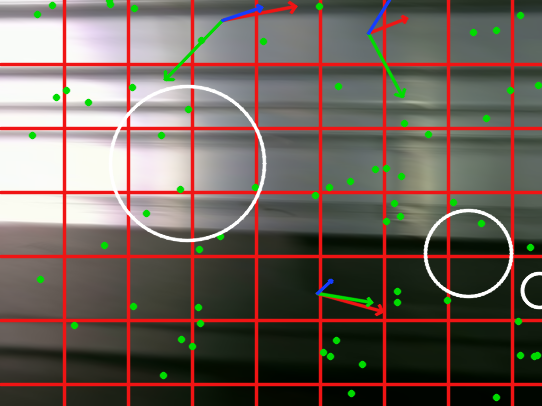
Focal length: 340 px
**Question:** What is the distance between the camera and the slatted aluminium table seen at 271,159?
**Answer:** 219 mm.

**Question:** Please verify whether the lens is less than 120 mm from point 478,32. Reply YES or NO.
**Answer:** NO.

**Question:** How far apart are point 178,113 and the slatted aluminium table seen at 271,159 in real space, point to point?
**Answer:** 65 mm.

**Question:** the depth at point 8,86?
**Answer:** 209 mm.

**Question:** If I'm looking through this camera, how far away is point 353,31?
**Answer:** 191 mm.

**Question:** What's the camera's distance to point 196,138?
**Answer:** 218 mm.

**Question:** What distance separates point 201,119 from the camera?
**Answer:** 210 mm.

